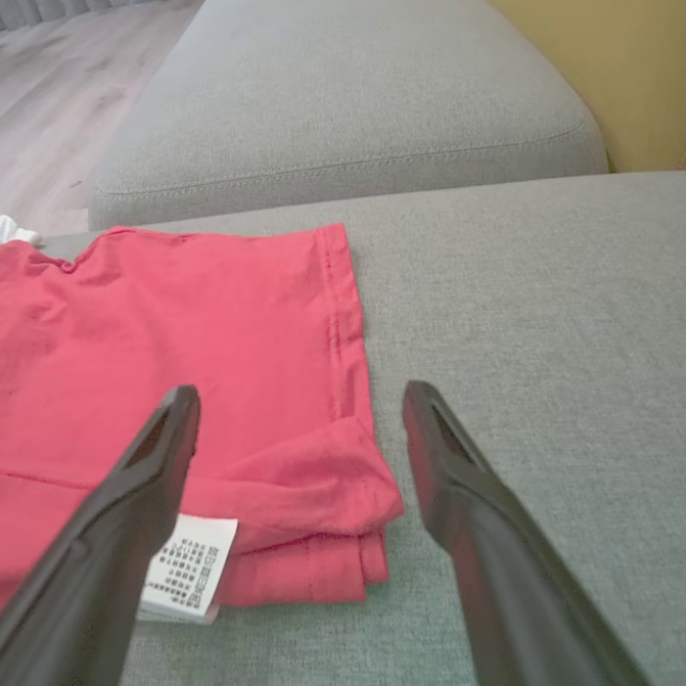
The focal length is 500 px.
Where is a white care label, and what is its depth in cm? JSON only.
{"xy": [185, 569], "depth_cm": 15.7}
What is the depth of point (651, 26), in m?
0.439
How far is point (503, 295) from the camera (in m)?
0.259
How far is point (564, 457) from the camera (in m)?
0.192
